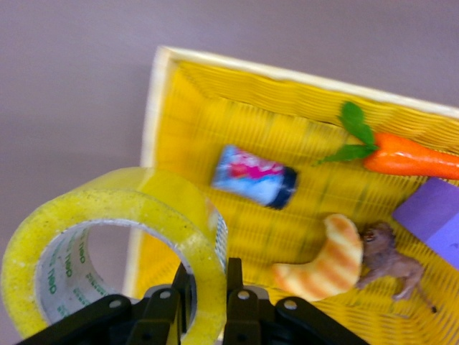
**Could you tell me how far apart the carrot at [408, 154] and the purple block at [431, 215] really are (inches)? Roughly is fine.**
3 in.

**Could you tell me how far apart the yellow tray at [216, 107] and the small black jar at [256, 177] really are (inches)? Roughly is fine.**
4 in.

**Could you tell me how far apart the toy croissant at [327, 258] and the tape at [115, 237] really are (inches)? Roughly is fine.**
10 in.

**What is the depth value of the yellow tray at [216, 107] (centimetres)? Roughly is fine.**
30 cm.

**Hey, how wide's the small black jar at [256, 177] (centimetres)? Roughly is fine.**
4 cm.

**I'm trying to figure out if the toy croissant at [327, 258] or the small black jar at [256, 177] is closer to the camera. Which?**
The small black jar.

